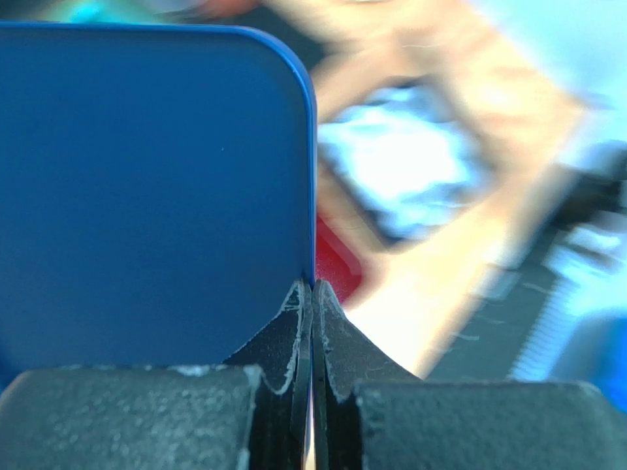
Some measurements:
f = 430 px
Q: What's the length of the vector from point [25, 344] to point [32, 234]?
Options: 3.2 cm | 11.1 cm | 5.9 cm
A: 5.9 cm
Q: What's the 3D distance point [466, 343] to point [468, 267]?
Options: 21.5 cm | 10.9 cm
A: 10.9 cm
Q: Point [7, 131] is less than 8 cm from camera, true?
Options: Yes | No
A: No
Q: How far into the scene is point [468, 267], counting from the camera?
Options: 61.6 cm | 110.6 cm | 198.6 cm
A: 61.6 cm
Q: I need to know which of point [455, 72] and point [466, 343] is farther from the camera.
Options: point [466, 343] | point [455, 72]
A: point [455, 72]
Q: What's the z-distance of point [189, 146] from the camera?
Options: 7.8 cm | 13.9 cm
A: 13.9 cm
